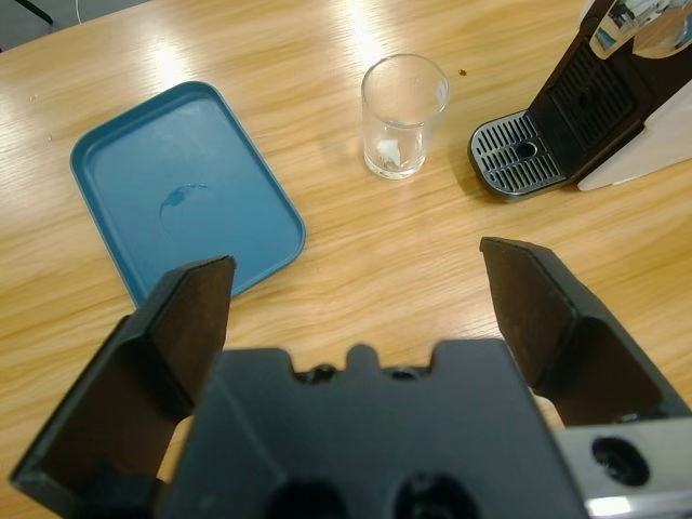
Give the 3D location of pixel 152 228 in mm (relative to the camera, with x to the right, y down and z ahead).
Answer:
(-199, -51, 319)

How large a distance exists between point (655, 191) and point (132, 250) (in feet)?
1.763

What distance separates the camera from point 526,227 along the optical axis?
321 millimetres

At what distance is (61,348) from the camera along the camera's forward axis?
292 mm

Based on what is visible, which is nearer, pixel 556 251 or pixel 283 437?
pixel 283 437

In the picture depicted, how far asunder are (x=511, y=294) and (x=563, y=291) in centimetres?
2.2

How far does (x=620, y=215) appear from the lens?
0.324m

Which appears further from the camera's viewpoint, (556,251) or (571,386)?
(556,251)

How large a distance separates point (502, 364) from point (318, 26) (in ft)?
1.503

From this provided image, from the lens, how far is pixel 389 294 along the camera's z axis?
1.002 ft

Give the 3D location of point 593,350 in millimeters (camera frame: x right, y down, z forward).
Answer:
(54, 16, 72)

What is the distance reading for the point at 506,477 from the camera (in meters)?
0.039

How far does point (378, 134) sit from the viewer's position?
273mm

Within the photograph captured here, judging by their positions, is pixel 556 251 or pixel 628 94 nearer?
pixel 628 94

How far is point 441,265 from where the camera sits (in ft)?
1.023

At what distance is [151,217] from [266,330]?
0.165 metres

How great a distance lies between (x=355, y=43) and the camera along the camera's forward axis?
0.373 meters

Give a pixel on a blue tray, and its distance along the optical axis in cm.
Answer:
(183, 190), 32.8 cm

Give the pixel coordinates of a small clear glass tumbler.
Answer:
(402, 114)
